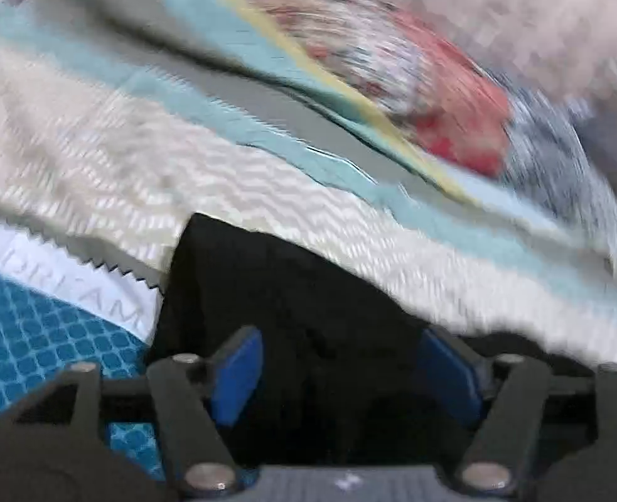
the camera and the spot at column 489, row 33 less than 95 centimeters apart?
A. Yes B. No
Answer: B. No
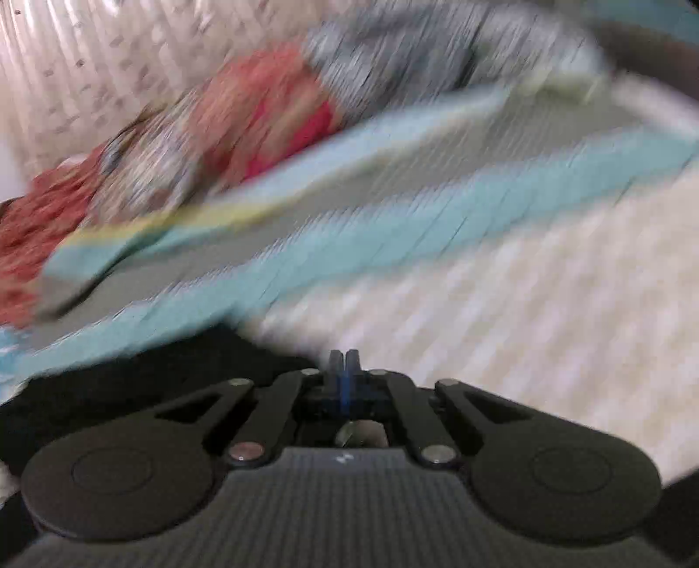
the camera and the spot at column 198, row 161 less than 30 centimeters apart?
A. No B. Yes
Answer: A. No
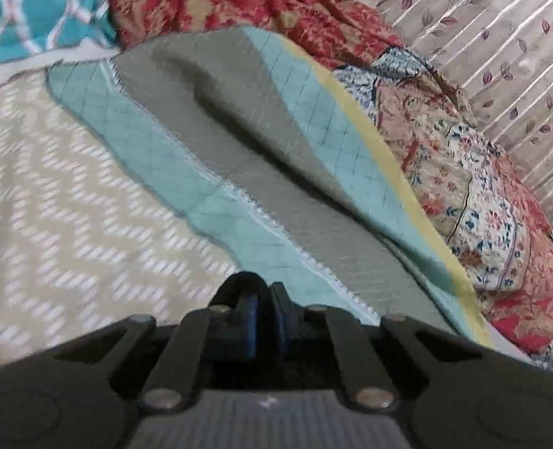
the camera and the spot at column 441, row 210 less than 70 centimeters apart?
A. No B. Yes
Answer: B. Yes
